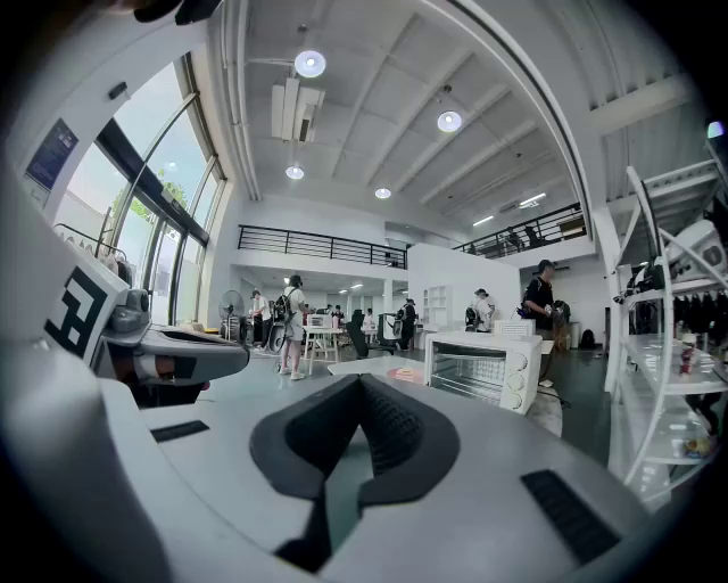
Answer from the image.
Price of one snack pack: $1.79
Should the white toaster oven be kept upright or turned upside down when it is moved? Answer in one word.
Upright
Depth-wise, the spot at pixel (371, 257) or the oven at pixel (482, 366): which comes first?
The oven at pixel (482, 366).
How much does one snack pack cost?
$1.79
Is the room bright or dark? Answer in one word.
Bright
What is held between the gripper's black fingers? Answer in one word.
Nothing
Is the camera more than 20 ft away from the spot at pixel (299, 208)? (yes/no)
No.
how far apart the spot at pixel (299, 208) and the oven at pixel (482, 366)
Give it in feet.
About 19.2 ft.
